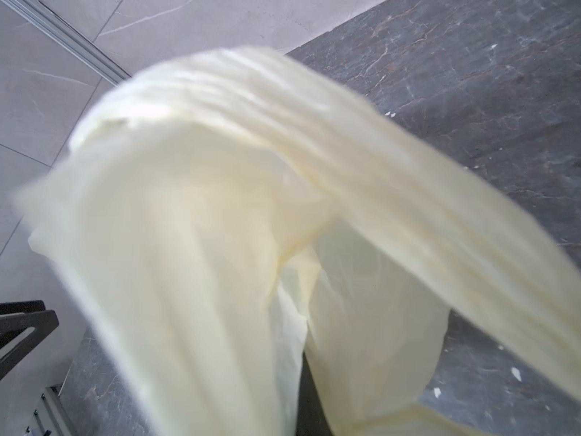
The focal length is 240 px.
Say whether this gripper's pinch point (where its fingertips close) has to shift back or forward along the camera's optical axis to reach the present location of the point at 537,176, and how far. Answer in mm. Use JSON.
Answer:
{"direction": "forward", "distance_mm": 96}

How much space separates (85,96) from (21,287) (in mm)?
448

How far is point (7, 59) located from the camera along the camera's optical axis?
0.527m

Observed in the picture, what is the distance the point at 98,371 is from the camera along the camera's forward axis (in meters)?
0.458

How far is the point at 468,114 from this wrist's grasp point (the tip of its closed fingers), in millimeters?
271

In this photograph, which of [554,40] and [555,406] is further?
[554,40]

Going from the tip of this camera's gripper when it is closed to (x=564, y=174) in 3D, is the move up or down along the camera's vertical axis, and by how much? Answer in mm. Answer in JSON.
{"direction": "up", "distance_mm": 81}

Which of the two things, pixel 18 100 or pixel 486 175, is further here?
pixel 18 100

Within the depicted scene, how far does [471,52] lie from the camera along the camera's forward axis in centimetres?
26.1

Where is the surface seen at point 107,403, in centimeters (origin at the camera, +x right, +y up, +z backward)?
(-30.2, -28.8, -40.4)

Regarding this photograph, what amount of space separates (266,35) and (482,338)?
1.844ft

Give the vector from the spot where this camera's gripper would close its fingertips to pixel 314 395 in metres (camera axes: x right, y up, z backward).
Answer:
(0.007, 0.005, 0.028)

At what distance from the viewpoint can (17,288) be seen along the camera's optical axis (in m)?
0.533

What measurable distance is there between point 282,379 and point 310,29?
543 millimetres

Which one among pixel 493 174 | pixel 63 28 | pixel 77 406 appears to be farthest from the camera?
pixel 63 28

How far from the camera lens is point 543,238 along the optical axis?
0.175 meters

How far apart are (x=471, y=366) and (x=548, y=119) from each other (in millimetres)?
196

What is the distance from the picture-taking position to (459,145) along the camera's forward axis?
233mm

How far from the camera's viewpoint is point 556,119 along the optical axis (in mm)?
197

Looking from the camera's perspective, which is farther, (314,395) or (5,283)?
(5,283)

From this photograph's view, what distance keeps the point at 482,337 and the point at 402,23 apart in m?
0.367

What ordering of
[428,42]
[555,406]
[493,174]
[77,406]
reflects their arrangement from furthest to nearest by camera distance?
[77,406]
[428,42]
[493,174]
[555,406]

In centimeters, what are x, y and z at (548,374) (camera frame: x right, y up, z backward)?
(16.2, -9.2, -15.2)

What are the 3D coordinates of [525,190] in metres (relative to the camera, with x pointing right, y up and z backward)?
(0.186, 0.020, -0.191)

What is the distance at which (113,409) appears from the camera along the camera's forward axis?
1.278 feet

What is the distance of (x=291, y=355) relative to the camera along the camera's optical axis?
8.4 cm

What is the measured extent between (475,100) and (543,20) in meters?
0.088
